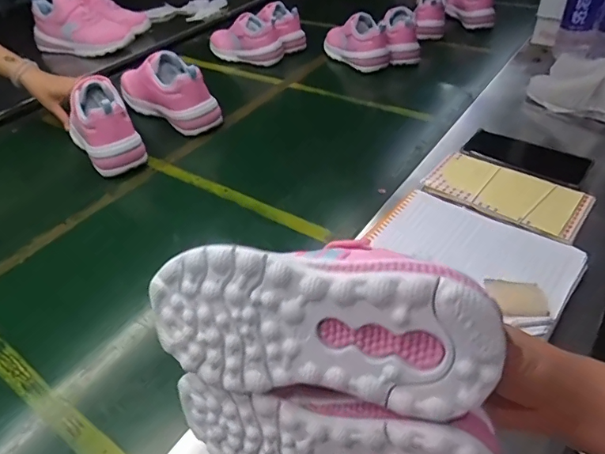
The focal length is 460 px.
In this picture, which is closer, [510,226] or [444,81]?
[510,226]

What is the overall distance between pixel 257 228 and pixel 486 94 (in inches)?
20.96

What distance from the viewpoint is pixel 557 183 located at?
622 mm

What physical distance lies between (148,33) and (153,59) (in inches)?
14.58

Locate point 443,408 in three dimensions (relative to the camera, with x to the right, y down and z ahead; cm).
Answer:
(6.7, 8.7, 22.1)

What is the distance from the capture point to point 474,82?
105.0 cm

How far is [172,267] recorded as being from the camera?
10.40 inches

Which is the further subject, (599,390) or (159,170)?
(159,170)

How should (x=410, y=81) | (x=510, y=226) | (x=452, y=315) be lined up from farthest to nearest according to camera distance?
(x=410, y=81) → (x=510, y=226) → (x=452, y=315)

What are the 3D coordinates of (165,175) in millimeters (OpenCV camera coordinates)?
(-220, -83, 728)

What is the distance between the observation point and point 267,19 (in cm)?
105.7

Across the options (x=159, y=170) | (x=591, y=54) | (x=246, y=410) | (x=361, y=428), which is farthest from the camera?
(x=591, y=54)

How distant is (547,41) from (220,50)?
0.705m

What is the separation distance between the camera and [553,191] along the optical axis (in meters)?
0.623

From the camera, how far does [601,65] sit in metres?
0.741

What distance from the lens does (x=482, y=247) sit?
1.933 ft

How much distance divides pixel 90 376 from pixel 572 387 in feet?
1.411

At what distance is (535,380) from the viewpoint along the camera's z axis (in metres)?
0.281

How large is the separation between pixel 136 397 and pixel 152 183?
365 millimetres

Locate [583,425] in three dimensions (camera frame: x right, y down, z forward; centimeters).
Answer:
(17.5, 12.4, 29.2)

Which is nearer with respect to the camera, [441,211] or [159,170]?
[441,211]

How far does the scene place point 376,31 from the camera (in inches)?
36.89

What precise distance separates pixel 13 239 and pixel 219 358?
0.963m
